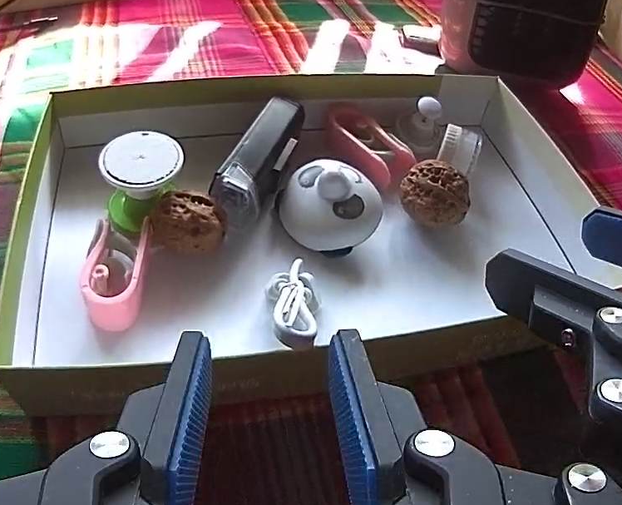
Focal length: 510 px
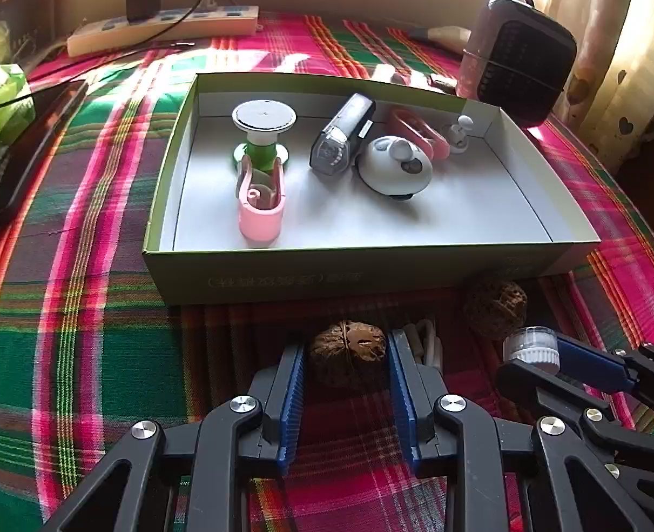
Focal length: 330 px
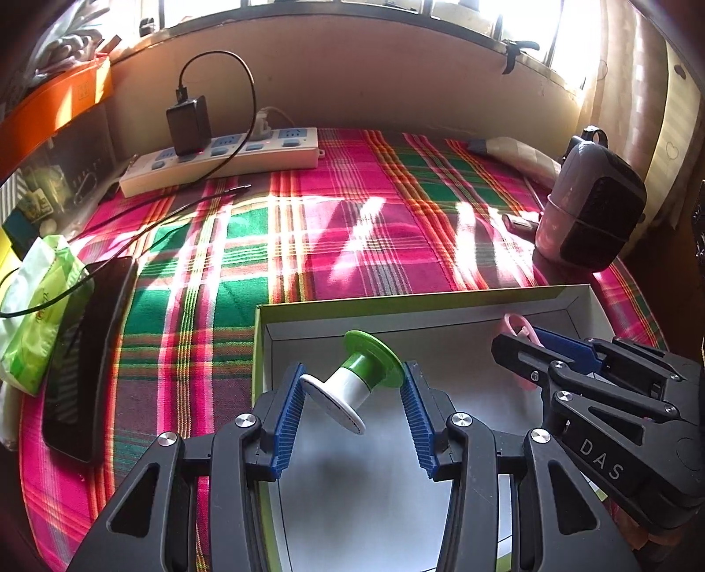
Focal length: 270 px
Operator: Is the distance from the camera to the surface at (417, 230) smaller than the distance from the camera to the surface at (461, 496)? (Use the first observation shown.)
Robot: no
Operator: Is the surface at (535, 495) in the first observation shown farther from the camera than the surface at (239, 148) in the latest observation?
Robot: no
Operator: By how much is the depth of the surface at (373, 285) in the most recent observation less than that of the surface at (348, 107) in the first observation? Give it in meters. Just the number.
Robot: 0.075
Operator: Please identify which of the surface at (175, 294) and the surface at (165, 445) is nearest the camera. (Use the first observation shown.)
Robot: surface at (165, 445)
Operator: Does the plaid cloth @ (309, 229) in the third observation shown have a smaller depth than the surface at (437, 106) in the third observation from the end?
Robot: yes
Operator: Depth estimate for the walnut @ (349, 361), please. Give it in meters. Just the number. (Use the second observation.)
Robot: 0.104
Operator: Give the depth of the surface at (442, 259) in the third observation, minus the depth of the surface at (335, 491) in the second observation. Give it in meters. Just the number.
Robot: 0.102
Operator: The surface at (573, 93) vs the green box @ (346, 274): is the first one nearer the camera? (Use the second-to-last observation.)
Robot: no
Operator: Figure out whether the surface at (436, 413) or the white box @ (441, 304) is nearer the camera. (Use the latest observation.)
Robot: surface at (436, 413)
